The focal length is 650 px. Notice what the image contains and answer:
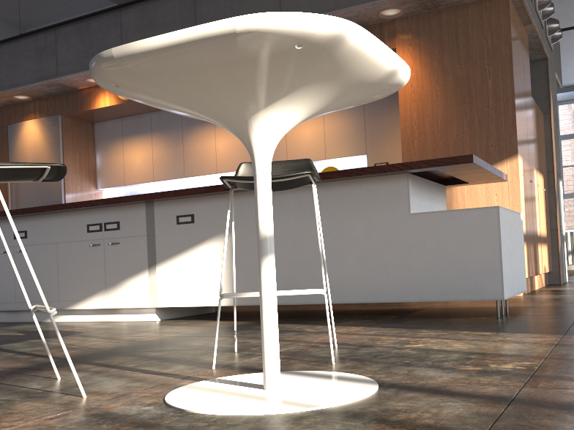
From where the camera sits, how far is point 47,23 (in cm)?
944

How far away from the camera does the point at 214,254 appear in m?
4.69

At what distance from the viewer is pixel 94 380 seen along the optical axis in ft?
7.42

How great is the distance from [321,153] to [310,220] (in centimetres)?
304

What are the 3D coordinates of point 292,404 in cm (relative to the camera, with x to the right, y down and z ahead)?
(1, 49, 166)

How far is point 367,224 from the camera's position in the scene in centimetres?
414

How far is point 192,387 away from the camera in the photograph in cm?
199

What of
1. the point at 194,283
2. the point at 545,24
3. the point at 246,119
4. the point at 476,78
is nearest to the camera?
the point at 246,119

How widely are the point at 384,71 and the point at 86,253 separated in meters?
3.99

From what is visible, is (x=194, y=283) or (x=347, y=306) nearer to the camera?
(x=194, y=283)

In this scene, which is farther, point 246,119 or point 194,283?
point 194,283

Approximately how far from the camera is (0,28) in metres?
9.25

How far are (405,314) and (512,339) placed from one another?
161cm

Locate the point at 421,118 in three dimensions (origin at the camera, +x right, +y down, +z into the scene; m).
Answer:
(1.28, -0.91, 6.17)

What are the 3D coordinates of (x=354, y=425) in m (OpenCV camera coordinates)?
(0.15, 0.47, 1.43)

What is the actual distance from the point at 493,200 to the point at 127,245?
10.5 ft

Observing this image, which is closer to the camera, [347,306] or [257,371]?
[257,371]

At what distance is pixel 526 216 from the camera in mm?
5918

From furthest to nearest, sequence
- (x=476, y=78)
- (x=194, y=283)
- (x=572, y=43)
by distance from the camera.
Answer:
(x=572, y=43)
(x=476, y=78)
(x=194, y=283)

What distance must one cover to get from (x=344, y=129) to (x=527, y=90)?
193 centimetres

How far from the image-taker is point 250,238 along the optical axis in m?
4.55

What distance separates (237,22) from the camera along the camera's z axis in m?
1.52

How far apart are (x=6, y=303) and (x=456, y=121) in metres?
4.35
